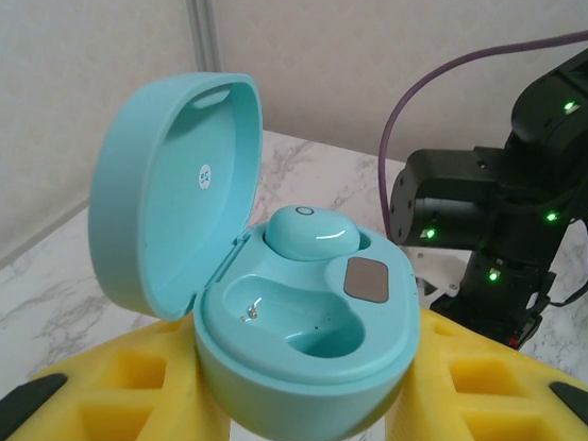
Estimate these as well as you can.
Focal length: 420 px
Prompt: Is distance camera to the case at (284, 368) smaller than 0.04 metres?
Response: Nope.

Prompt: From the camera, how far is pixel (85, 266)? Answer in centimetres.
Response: It's 55.0 centimetres away.

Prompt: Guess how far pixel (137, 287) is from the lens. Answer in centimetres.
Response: The camera is 7.3 centimetres from pixel (137, 287).

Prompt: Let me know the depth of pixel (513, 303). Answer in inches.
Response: 12.6 inches or so.

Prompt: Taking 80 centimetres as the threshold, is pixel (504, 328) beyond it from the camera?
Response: Nope.

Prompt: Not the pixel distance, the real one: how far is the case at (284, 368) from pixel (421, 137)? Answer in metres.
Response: 0.751 metres

